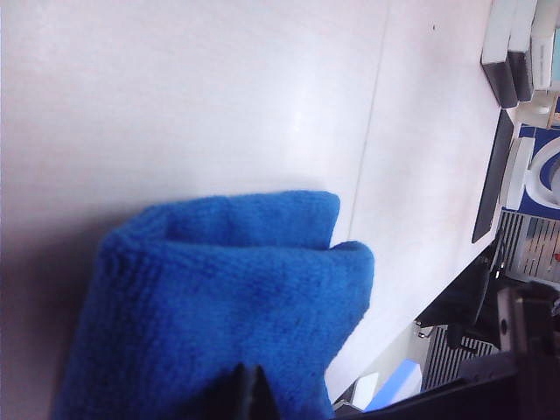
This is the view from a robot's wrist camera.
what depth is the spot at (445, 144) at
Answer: 44.4 centimeters
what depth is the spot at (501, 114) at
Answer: 78.3 centimeters
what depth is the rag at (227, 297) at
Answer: 10.9 centimeters
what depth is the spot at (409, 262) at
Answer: 41.5 centimeters
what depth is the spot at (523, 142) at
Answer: 104.1 centimeters
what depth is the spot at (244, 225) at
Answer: 14.6 centimeters
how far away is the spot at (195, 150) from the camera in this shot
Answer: 13.6 centimeters
